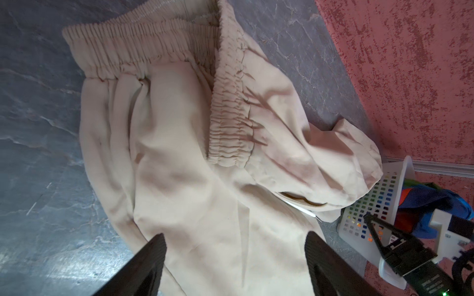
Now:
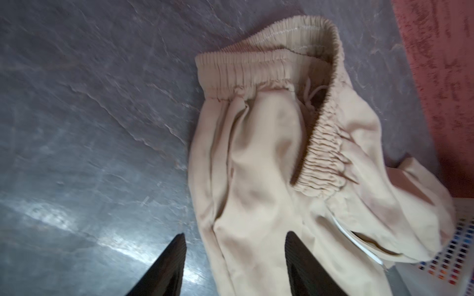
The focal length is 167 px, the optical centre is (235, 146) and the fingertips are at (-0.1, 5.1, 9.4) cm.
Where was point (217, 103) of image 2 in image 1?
[99, 83]
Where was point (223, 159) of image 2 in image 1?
[123, 145]
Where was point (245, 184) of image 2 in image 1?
[164, 168]
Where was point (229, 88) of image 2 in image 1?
[114, 66]
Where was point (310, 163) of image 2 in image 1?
[215, 132]
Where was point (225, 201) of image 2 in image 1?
[135, 189]
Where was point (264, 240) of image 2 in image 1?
[201, 221]
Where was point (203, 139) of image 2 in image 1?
[92, 126]
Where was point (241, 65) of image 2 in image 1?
[123, 38]
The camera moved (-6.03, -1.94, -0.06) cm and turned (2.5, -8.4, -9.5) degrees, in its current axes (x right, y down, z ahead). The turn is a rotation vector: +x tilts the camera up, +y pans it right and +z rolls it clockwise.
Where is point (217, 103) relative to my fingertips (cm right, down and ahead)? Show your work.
In image 1: (99, 83)
Lens distortion: small
Corrected for the turn = (99, 83) rotated by (-2.5, 8.4, 9.5) degrees = (147, 79)
Shift in x = 147 - 217 = -70 px
Pixels from centre = 147 - 235 = -88 px
Depth = (focal length * move right - pixels from centre * move ahead) / shift = (167 * (-6.03) - (-88) * (-0.06)) / (-70) = (-1007.01 - 5.28) / (-70) = -1012.29 / (-70) = 14.5 cm
Right of the camera: about -1.6 cm
Down from the camera: about -3.6 cm
Offset = (right, down, depth) - fingertips = (-1.6, -3.6, 14.5) - (-0.1, 5.1, 9.4) = (-1.5, -8.7, 5.1) cm
Between the fingers? no
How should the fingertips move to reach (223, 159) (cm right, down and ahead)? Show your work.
In image 1: (123, 145)
Lens distortion: small
Corrected for the turn = (123, 145) rotated by (-2.5, 8.4, 9.5) degrees = (157, 137)
Shift in x = 157 - 223 = -66 px
Pixels from centre = 157 - 235 = -78 px
Depth = (focal length * move right - pixels from centre * move ahead) / shift = (167 * (-6.03) - (-78) * (-0.06)) / (-66) = (-1007.01 - 4.68) / (-66) = -1011.69 / (-66) = 15.3 cm
Right of the camera = (x - centre x) * depth / focal length = (223 - 235) * 15.3 / 167 = -1.1 cm
Down from the camera = (y - centre y) * depth / focal length = (159 - 146) * 15.3 / 167 = 1.2 cm
Offset = (right, down, depth) - fingertips = (-1.1, 1.2, 15.3) - (-0.1, 5.1, 9.4) = (-1.0, -3.9, 5.9) cm
Between the fingers? no
